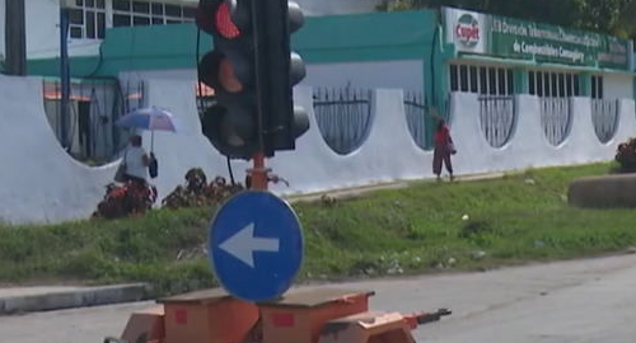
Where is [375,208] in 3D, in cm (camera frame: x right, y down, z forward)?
(96, 62, 2137)

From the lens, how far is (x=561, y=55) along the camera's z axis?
4225 cm

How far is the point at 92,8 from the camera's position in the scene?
48927 millimetres

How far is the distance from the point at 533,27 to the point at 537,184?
1176 centimetres

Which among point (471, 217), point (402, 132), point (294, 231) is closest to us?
point (294, 231)

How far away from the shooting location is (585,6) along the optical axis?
169 ft

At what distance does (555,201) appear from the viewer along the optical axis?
2736 cm

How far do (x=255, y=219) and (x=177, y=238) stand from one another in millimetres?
10846

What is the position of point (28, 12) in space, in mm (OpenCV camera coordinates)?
(-9826, -5462, 45100)

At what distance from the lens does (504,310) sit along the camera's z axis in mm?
13341

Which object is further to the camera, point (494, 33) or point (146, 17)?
point (146, 17)

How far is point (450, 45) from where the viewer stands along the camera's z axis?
34.9 metres

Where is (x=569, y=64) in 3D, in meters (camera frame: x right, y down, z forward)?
(8.38, -3.59, 42.67)

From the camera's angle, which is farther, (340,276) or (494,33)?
(494,33)

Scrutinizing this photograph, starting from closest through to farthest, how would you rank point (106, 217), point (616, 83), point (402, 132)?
1. point (106, 217)
2. point (402, 132)
3. point (616, 83)

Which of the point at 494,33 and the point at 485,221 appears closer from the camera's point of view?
the point at 485,221

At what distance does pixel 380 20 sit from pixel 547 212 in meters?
13.3

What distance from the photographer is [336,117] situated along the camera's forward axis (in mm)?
28813

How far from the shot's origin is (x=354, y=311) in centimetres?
729

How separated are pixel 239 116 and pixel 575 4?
150 ft

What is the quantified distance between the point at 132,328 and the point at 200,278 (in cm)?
882

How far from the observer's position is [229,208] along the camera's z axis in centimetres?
718

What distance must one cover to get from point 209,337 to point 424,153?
22642 millimetres
